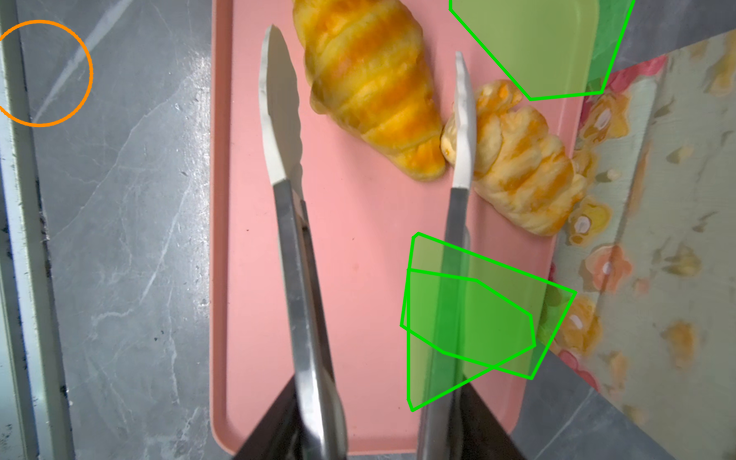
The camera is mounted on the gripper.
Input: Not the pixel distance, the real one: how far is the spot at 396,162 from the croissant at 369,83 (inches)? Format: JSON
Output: {"estimate_in": 2.2}
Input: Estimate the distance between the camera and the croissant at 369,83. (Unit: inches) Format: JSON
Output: {"estimate_in": 6.3}
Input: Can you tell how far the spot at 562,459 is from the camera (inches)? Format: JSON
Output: {"estimate_in": 11.7}
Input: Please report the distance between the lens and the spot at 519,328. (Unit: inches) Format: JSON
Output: {"estimate_in": 10.0}
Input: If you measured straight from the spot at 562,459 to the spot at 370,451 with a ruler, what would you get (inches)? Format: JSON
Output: {"estimate_in": 8.5}
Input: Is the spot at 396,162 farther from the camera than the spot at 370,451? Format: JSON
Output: {"estimate": false}
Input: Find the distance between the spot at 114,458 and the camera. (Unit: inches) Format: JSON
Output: {"estimate_in": 9.4}
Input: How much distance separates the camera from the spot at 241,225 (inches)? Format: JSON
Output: {"estimate_in": 8.3}
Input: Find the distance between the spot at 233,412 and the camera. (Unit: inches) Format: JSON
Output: {"estimate_in": 9.4}
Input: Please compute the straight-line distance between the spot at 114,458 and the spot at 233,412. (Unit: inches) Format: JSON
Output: {"estimate_in": 3.9}
